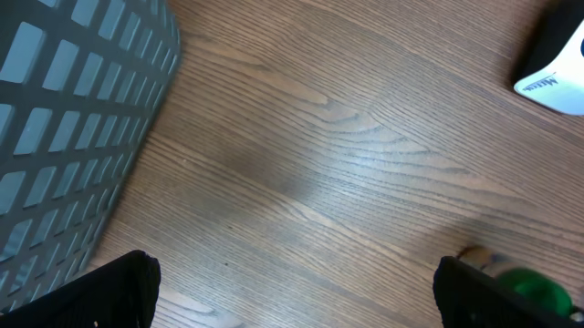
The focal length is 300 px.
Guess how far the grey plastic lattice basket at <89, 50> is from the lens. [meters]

0.166 m

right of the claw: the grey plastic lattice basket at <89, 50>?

no

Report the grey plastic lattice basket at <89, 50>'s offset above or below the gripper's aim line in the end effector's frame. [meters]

up 0.057 m

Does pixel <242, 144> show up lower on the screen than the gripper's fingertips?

no

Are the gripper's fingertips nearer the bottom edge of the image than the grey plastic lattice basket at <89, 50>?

yes

